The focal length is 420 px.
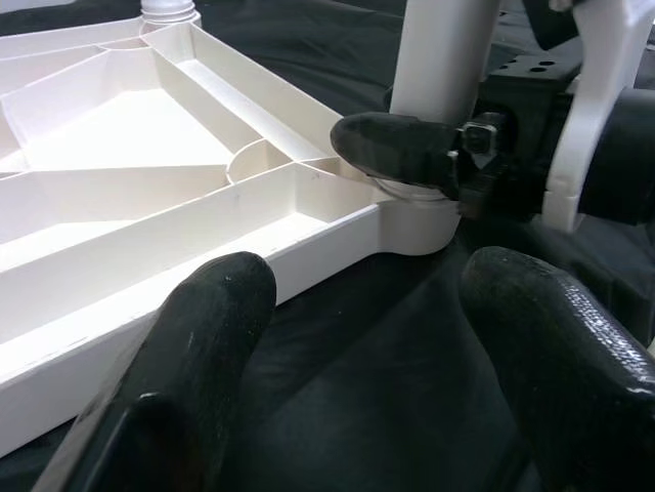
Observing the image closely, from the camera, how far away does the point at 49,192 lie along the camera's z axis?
190mm

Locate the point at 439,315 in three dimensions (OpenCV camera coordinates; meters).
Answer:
(0.047, 0.032, 0.182)

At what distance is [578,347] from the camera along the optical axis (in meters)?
0.062

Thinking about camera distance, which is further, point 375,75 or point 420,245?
point 375,75

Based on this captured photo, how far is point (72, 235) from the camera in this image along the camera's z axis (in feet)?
0.634

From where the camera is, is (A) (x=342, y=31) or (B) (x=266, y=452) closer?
(B) (x=266, y=452)

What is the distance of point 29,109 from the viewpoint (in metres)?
0.260

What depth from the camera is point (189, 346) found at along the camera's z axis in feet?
0.202

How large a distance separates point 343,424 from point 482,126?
0.114 m

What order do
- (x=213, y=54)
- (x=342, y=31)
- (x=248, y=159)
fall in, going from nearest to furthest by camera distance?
1. (x=248, y=159)
2. (x=213, y=54)
3. (x=342, y=31)

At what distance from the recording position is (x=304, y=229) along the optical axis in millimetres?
204

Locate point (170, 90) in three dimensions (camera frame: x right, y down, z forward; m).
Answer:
(-0.120, -0.112, 0.303)

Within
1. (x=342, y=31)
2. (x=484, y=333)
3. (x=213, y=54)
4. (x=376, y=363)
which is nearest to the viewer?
(x=484, y=333)

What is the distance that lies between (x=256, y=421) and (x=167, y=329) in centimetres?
9.6

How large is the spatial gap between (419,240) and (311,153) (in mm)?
94

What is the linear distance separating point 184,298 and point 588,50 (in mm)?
133

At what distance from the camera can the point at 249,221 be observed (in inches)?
7.71

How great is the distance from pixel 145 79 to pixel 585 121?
30.0 centimetres

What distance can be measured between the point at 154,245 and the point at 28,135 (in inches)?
6.35

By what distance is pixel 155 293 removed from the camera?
0.557ft

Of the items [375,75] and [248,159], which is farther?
[375,75]

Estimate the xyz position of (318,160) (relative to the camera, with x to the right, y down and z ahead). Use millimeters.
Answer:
(-7, -41, 206)

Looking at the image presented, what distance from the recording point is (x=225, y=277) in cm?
8.0
